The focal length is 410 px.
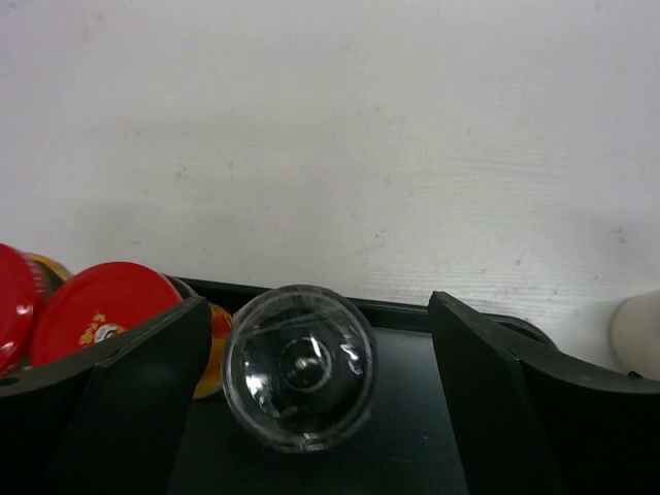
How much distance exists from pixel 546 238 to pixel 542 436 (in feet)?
0.847

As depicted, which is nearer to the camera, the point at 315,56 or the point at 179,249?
the point at 179,249

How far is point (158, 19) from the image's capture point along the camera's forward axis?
0.386 meters

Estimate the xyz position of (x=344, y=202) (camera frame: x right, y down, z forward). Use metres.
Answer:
(0.010, -0.038, 0.316)

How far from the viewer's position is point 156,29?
0.382 m

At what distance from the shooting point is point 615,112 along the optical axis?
0.317m

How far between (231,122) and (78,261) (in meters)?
0.168

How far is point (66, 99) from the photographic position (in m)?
0.369

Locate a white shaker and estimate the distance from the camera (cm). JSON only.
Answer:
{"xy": [639, 330], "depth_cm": 24.2}

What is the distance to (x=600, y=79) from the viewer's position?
32.7 centimetres

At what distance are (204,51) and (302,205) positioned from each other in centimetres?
18.3

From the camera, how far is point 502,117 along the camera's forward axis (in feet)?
1.065

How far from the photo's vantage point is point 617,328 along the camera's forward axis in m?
0.263

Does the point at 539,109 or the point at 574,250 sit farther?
the point at 539,109

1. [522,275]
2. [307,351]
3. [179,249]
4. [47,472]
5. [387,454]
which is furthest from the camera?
[179,249]

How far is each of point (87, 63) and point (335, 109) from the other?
0.244 meters

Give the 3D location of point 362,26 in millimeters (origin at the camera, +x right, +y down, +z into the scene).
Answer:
(28, -202, 362)

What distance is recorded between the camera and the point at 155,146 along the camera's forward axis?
345 millimetres

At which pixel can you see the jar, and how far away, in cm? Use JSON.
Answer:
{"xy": [299, 366], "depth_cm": 15.5}
